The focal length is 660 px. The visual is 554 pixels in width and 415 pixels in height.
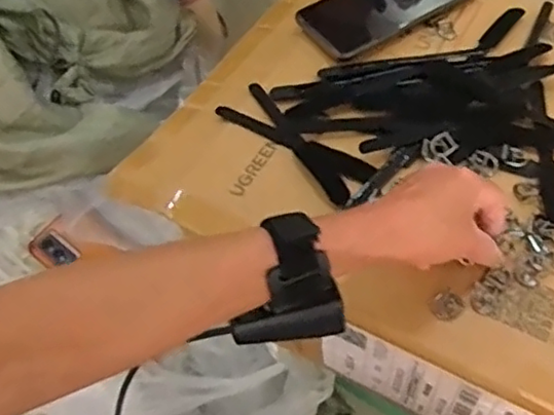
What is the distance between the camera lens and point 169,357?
0.728 m

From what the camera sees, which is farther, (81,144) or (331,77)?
(81,144)

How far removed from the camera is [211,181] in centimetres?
50.7

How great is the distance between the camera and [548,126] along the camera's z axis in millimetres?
512

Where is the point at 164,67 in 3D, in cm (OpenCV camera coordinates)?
(-15.2, -19.1, 89.0)

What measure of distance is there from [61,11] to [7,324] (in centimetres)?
68.8

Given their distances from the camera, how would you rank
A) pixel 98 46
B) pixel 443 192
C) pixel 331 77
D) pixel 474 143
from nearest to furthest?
pixel 443 192, pixel 474 143, pixel 331 77, pixel 98 46

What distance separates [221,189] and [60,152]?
0.330 meters

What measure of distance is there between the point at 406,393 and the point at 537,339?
0.121 metres

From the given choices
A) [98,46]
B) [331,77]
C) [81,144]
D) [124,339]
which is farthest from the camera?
[98,46]

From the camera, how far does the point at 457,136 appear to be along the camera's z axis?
0.507 metres

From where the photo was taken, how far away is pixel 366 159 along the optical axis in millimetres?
505

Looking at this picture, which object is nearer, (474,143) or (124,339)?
(124,339)

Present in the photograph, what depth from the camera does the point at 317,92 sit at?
0.552 meters

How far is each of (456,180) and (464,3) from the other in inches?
10.81

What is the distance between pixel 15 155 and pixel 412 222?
1.796 ft

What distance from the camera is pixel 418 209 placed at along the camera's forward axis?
0.386 metres

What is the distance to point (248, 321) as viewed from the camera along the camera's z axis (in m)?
0.404

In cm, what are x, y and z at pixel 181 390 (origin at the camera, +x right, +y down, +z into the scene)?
(-9.1, 17.5, 66.1)

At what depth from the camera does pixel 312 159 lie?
515 mm

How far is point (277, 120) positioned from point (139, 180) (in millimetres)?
121

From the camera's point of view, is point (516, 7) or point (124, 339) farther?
point (516, 7)

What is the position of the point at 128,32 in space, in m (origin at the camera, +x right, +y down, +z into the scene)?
(-0.189, -0.225, 0.839)
